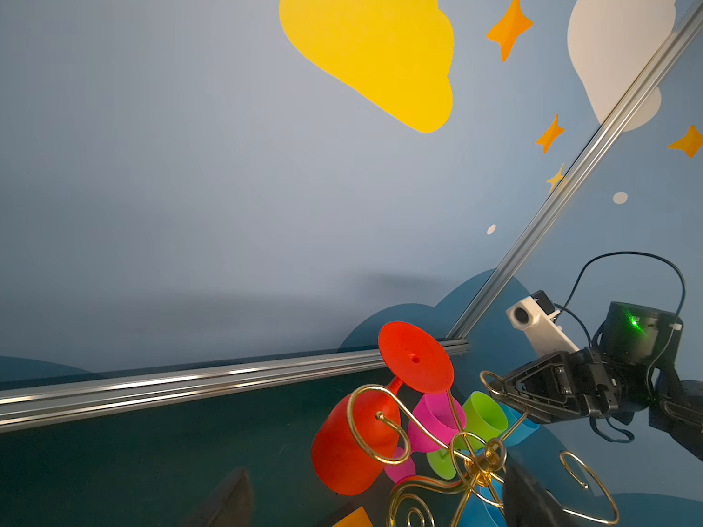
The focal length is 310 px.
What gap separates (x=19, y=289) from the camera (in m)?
0.325

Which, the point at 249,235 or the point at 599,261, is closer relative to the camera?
the point at 249,235

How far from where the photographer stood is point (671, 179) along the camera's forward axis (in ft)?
1.893

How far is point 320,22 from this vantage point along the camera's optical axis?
31.4 centimetres

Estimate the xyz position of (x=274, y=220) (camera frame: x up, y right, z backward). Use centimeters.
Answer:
(4.9, -9.6, -41.4)

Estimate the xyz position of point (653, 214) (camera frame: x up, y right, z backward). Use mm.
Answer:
(92, 610, -592)

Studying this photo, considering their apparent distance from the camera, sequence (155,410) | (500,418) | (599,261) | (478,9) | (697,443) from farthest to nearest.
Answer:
1. (599,261)
2. (500,418)
3. (155,410)
4. (478,9)
5. (697,443)

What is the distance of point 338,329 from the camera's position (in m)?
0.626

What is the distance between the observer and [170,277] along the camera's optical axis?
392 millimetres

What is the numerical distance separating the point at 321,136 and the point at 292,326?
304 millimetres

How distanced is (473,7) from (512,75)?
0.128m

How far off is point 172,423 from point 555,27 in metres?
0.753

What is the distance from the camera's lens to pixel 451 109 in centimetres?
44.3

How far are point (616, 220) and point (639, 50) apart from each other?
0.949ft

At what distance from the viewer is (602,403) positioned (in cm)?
27.0

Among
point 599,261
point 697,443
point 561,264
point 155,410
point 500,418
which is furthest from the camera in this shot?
point 561,264

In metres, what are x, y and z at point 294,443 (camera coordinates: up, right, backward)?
(-0.281, -0.093, -0.508)

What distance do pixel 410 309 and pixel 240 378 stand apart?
393 mm

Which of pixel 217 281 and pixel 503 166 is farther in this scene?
pixel 503 166

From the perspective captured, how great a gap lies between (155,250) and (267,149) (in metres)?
0.159

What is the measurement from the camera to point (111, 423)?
0.426 metres

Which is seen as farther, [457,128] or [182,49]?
[457,128]

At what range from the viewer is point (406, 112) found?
413 millimetres
